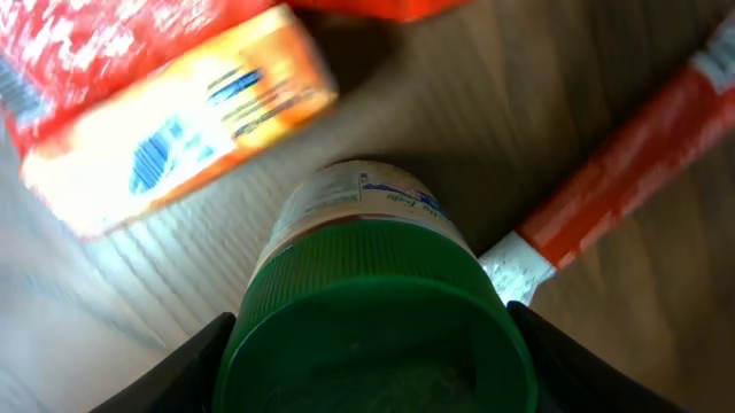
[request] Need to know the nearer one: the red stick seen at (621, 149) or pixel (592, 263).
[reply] red stick seen at (621, 149)
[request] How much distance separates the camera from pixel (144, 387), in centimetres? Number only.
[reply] 6.2
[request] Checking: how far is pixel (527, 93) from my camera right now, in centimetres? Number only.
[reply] 13.7
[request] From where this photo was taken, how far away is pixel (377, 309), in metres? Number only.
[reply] 0.070
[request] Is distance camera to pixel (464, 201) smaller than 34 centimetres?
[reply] yes
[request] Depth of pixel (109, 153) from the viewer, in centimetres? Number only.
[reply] 8.7
